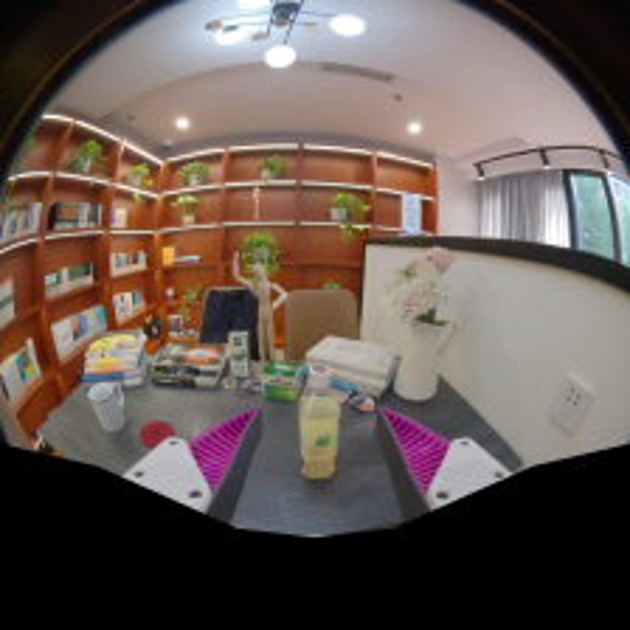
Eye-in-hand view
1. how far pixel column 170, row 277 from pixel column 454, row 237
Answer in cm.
292.1cm
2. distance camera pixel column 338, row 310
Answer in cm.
134.5cm
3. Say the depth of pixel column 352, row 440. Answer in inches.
18.3in
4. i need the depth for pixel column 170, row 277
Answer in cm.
256.1cm
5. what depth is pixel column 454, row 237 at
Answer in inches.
24.1in
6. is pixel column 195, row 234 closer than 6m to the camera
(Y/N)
Y
